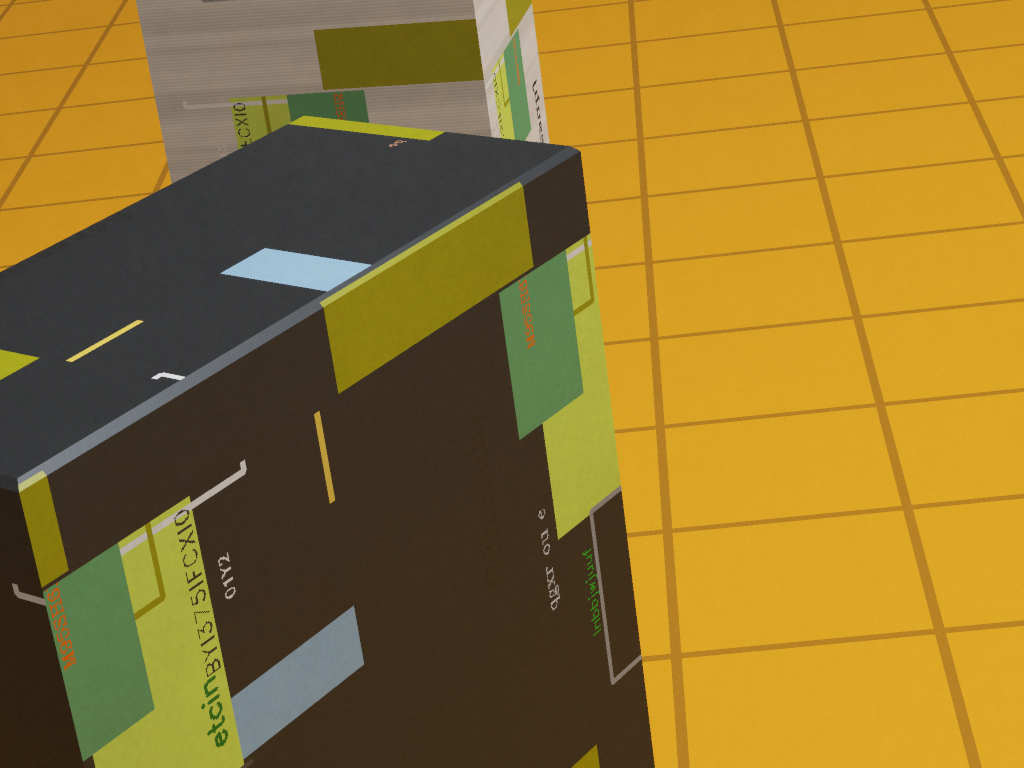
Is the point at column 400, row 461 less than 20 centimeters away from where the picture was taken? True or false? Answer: False.
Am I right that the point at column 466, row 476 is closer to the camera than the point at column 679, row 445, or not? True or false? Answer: True.
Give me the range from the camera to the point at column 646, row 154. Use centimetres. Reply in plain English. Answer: The point at column 646, row 154 is at a depth of 77.0 centimeters.
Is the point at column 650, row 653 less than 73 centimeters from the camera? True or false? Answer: True.
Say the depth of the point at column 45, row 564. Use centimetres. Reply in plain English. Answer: The distance from the camera to the point at column 45, row 564 is 20.6 centimeters.
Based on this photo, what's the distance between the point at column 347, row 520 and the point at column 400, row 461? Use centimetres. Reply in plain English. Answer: The 3D distance between the point at column 347, row 520 and the point at column 400, row 461 comes to 0.9 centimeters.
